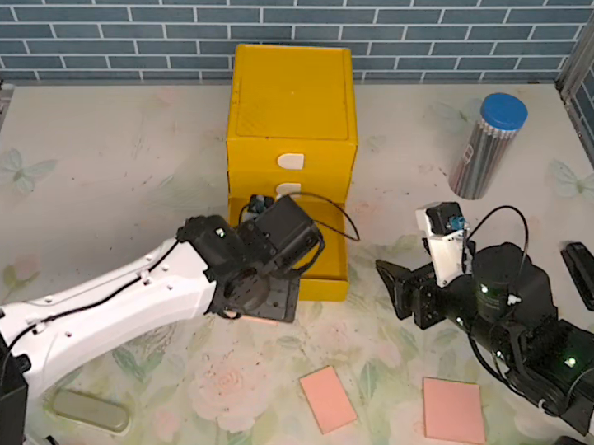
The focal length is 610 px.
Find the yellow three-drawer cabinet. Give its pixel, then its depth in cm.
(292, 131), 87.1 cm
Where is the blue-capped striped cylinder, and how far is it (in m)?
(481, 158), 0.982 m
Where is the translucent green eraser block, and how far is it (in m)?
(75, 407), 0.813 m
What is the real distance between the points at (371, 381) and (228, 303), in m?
0.381
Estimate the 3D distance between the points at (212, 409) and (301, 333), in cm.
16.8
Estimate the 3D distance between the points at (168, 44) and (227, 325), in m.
0.563
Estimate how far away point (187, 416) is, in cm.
83.2
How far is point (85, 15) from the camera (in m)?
1.137
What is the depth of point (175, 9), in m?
1.134
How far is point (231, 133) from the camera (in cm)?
87.0
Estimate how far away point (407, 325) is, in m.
0.919
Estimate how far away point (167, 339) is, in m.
0.897
